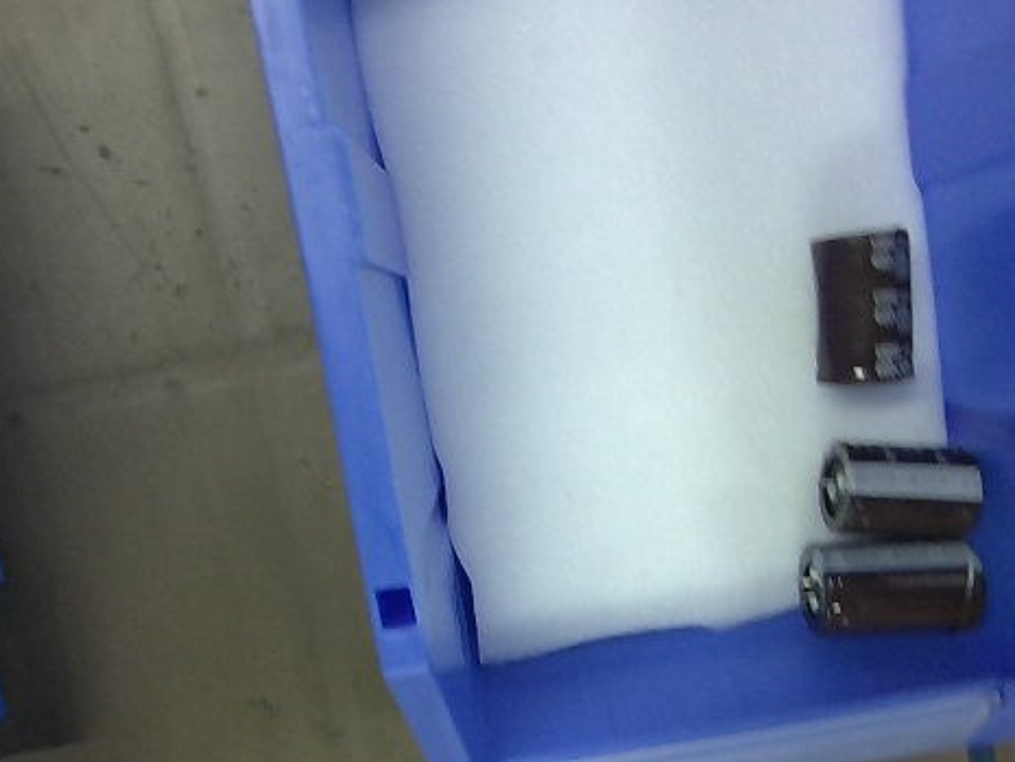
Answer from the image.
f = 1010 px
- How far back from the lens is the ribbed dark block?
A. 22 centimeters
B. 32 centimeters
- B
- From the image, estimate how long the ribbed dark block really is.
A. 5 centimeters
B. 3 centimeters
- A
- Do you know how wide the ribbed dark block is?
A. 6 centimeters
B. 3 centimeters
C. 1 centimeter
- B
